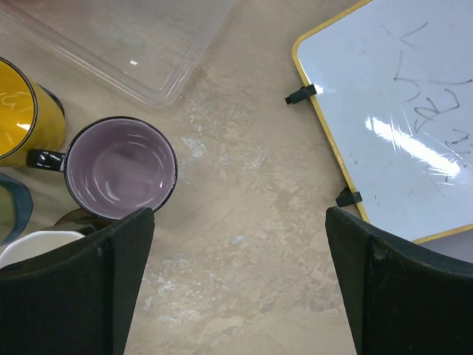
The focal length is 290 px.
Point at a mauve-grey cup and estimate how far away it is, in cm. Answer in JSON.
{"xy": [120, 163], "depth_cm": 32.2}
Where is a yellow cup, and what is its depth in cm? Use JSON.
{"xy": [33, 132], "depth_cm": 23.0}
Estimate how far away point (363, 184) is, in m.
0.373
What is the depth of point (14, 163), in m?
0.248
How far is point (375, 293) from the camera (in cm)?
9.4
